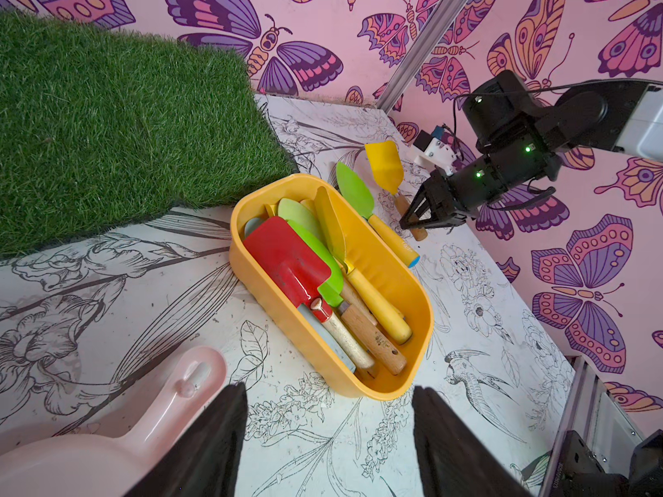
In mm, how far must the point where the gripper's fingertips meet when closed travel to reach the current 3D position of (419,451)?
32

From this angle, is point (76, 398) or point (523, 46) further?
point (523, 46)

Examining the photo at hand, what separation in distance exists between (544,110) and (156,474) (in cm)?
41.0

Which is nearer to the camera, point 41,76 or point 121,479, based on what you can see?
point 121,479

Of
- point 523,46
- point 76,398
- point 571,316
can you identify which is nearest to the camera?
point 76,398

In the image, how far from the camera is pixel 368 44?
22.66 inches

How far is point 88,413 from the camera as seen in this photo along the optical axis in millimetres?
206

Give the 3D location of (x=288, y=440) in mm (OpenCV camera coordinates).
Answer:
(-39, 165, 259)

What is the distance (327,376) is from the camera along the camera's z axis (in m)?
0.279

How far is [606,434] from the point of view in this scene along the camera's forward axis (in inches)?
19.25

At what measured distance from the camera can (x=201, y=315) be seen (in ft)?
0.904

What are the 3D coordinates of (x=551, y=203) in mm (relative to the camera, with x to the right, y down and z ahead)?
(433, -84, 547)

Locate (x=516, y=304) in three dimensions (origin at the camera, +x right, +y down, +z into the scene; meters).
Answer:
(0.379, 0.107, 0.572)

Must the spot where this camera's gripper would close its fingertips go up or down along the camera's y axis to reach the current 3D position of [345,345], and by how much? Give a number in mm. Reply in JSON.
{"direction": "down", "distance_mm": 45}

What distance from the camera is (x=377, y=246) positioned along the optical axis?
0.359 metres

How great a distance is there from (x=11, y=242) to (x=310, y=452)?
11.84 inches

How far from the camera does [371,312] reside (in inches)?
13.58

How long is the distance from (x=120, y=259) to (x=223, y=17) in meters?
0.359

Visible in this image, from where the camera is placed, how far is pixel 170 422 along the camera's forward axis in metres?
0.200

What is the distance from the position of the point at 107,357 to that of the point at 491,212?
69.7cm

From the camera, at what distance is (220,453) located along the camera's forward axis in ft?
0.265

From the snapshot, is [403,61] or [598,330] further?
[403,61]

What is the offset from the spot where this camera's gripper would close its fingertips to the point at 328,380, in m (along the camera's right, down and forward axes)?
(-0.003, 0.077, 0.190)

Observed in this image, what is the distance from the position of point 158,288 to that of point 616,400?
2.699 ft

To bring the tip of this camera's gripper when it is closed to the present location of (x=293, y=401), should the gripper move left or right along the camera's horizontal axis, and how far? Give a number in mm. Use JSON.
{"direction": "left", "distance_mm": 37}

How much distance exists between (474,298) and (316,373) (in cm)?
34.9

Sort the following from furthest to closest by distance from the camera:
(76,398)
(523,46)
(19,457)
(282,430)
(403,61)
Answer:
1. (403,61)
2. (523,46)
3. (282,430)
4. (76,398)
5. (19,457)
